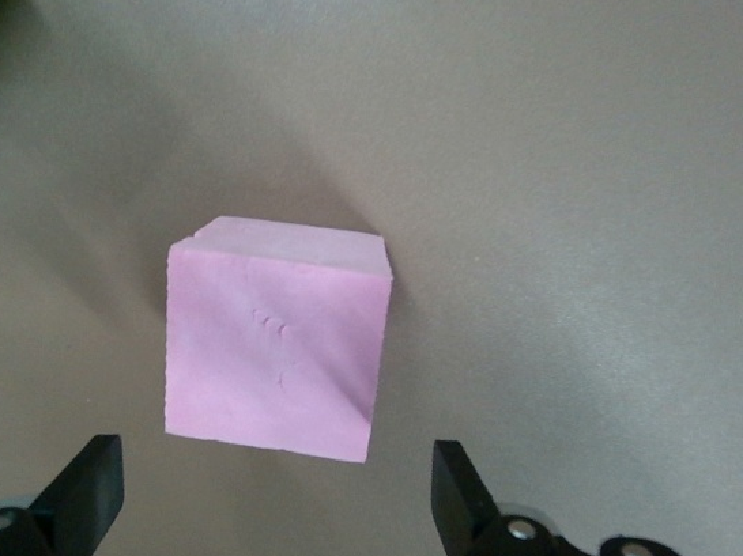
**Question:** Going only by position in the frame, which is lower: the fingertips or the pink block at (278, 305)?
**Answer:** the fingertips

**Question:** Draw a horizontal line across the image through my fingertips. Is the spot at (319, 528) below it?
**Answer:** yes

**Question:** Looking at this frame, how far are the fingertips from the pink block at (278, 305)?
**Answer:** ~5.4 cm

